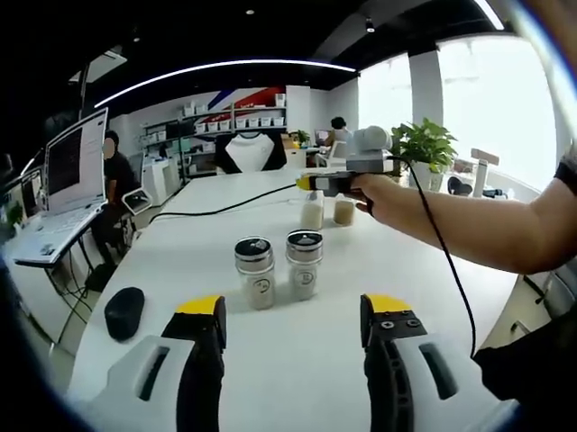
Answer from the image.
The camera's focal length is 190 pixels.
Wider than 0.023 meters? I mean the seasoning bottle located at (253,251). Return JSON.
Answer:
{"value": true}
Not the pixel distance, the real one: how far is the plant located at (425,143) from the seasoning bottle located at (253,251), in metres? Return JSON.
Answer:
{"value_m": 0.96}
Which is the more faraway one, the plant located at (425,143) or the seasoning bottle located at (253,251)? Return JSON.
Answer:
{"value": "plant"}
